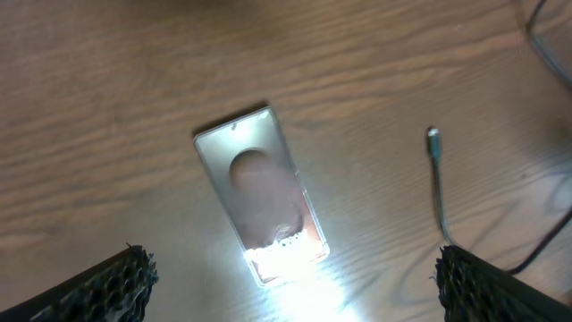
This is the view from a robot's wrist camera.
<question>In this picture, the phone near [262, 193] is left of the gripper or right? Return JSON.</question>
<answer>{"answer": "left"}</answer>
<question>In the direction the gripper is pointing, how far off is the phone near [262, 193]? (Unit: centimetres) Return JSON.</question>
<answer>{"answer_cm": 17.4}</answer>
